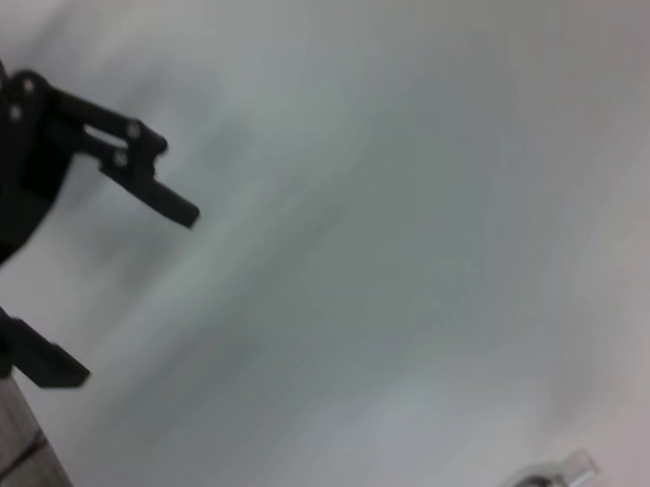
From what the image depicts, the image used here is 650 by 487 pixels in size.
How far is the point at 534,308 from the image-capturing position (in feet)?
0.88

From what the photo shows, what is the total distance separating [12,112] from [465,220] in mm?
166

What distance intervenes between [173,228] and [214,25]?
0.333 feet

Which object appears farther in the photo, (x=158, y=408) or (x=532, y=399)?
(x=158, y=408)

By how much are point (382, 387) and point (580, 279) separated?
85 mm

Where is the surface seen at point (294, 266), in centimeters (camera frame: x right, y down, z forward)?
(-1.3, 1.0, 31.0)

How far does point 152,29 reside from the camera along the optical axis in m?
0.37

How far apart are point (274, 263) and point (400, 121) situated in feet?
0.27

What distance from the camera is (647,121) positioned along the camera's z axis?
0.873ft

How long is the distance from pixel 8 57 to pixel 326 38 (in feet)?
0.63

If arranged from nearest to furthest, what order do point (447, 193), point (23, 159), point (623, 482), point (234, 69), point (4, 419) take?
point (23, 159)
point (623, 482)
point (447, 193)
point (234, 69)
point (4, 419)

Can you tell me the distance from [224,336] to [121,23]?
0.579 feet

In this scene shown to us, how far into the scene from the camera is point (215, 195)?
33.2 centimetres

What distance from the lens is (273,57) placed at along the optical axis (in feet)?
1.10

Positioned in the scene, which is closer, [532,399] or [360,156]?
[532,399]

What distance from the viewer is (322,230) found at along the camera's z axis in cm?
30.8

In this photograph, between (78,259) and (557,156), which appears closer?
(557,156)

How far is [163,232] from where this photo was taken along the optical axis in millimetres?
339

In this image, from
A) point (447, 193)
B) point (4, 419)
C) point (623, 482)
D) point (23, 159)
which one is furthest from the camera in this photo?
point (4, 419)

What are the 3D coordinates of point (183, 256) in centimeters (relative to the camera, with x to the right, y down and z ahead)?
(-6.5, 0.6, 33.2)

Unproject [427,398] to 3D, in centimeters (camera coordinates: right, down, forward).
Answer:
(3.9, 5.9, 27.7)

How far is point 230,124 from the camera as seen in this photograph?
0.34 metres

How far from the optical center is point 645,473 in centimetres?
24.5
